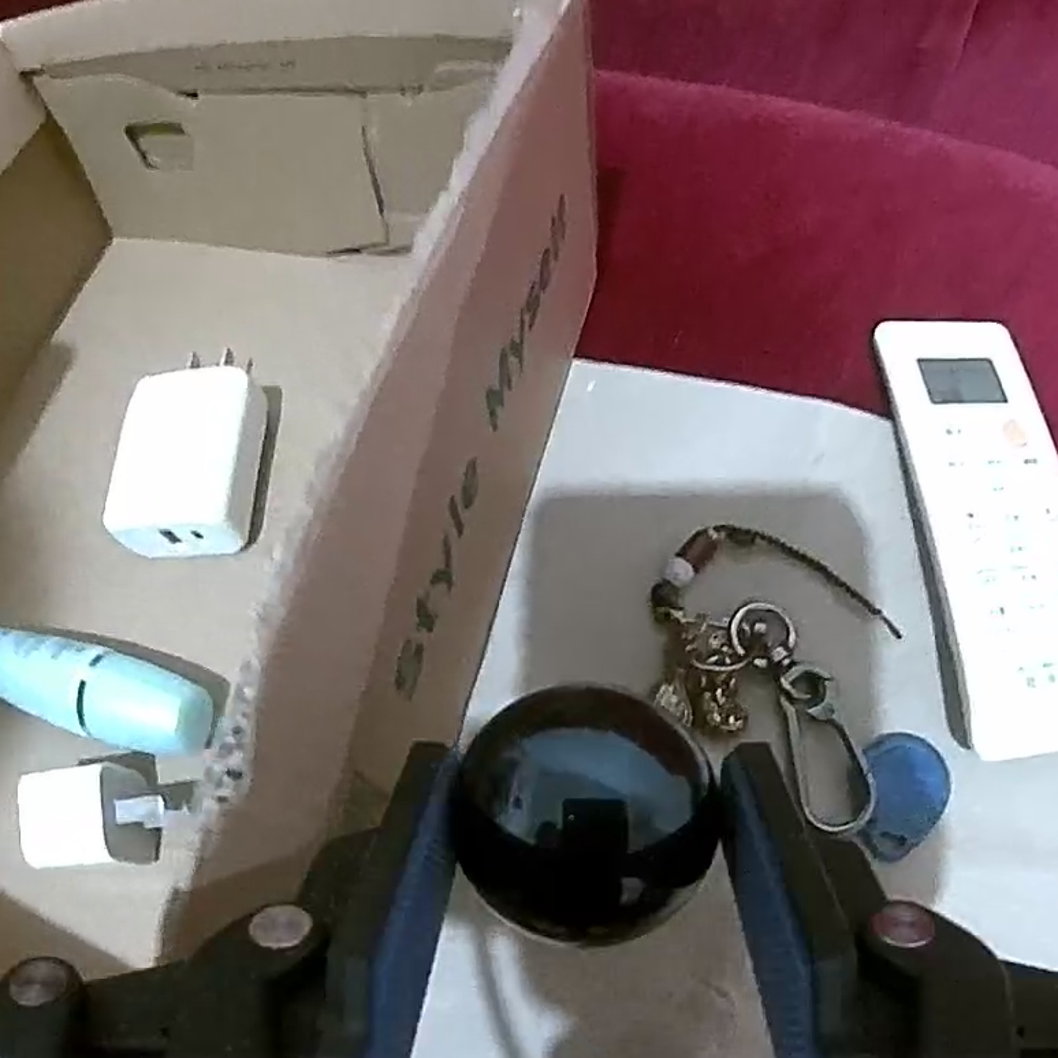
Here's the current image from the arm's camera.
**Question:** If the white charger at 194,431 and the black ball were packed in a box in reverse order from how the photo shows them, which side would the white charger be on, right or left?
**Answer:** right

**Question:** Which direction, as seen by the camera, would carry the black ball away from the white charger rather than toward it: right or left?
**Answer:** right

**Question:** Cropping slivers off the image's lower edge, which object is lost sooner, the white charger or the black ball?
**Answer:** the black ball

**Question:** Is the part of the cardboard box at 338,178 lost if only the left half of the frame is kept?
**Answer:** no

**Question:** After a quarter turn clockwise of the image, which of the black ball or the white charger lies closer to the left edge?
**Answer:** the black ball

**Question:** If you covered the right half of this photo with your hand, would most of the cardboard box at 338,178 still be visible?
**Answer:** yes

